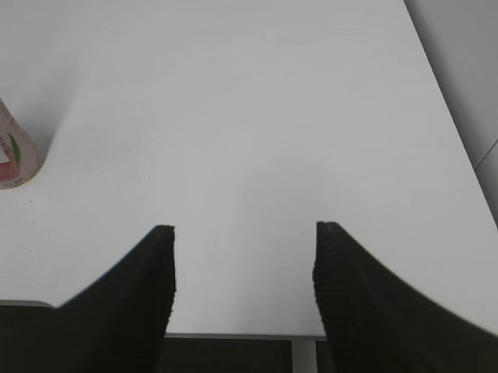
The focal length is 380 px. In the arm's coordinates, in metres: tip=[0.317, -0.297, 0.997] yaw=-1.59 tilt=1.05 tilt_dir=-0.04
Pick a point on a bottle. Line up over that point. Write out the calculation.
Bottle: at (19, 165)
Where the gripper would land: (229, 370)
Offset right in the picture ≈ -0.218 m
Offset up in the picture ≈ 0.188 m
Picture right, in the arm's axes = (cos(yaw), sin(yaw)) = (cos(-1.59), sin(-1.59)) = (-0.019, -1.000)
Picture up, in the arm's axes = (-sin(yaw), cos(yaw)) = (1.000, -0.019)
Move = offset right × picture right + offset up × picture up = -0.218 × (-0.019, -1.000) + 0.188 × (1.000, -0.019) = (0.192, 0.214) m
Goal = tip + move = (0.317, -0.297) + (0.192, 0.214) = (0.509, -0.083) m
Distance to move = √(0.192² + 0.214²) = 0.288 m
Already lined up (within 0.02 m)? 0.288 ≥ 0.02, so no
